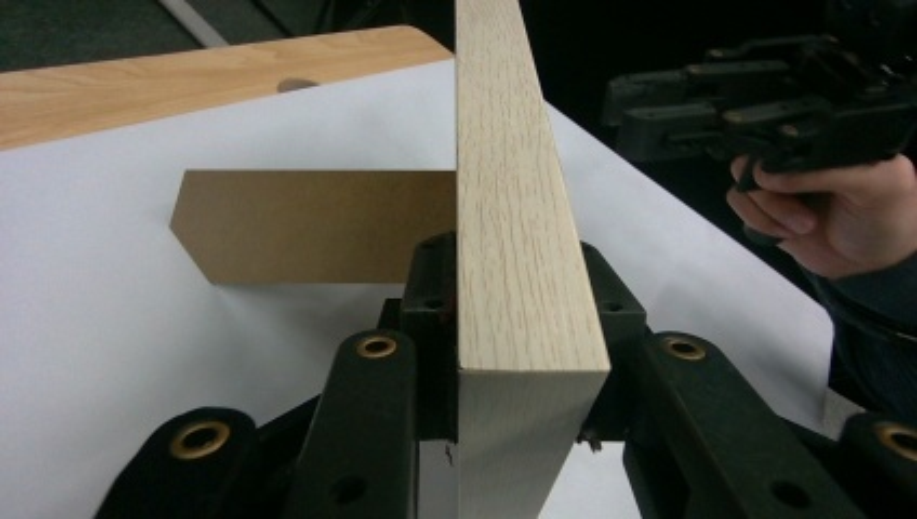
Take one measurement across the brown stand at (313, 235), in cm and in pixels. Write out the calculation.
True size ≈ 5.7 cm
Edges: (313, 282), (314, 172)
Size in the image = sqrt((314 - 313)^2 + (282 - 172)^2) = 110 px
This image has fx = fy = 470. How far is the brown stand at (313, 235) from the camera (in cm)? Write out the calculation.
Depth = focal length * true size / size in the image = 470 * 5.7 / 110 = 24.4 cm
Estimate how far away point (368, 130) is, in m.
0.403
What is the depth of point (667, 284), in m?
0.417
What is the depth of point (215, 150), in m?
0.325
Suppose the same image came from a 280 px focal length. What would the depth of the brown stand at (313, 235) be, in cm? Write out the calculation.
Depth = focal length * true size / size in the image = 280 * 5.7 / 110 = 14.5 cm
